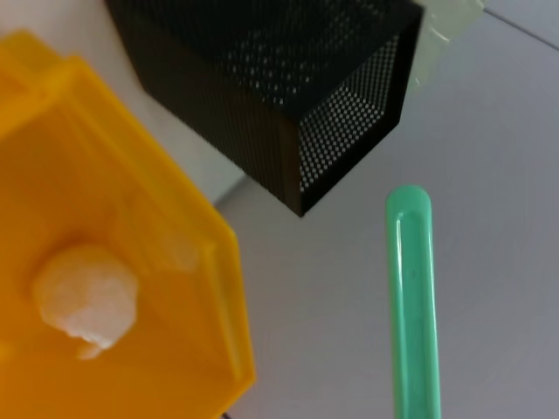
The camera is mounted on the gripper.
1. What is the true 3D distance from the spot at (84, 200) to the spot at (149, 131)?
~54 millimeters
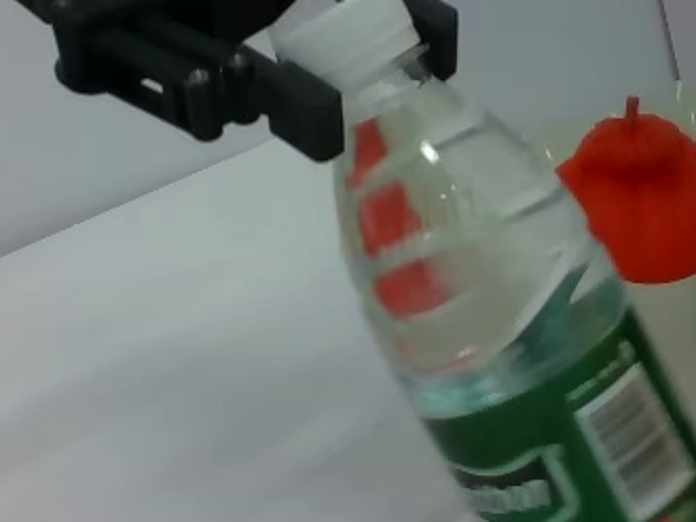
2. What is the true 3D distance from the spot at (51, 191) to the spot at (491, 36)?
~352 millimeters
